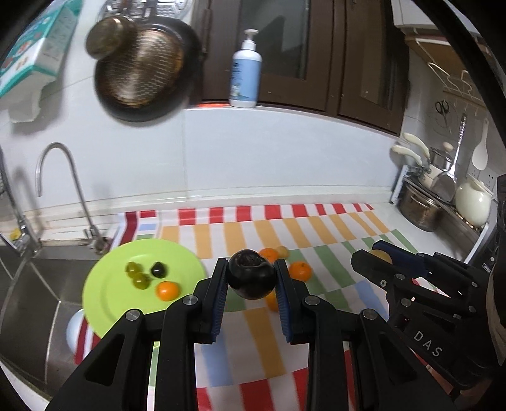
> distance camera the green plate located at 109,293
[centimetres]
24.0 cm
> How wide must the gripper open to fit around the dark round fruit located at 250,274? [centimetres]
3.0 cm
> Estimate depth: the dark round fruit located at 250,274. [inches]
4.0 in
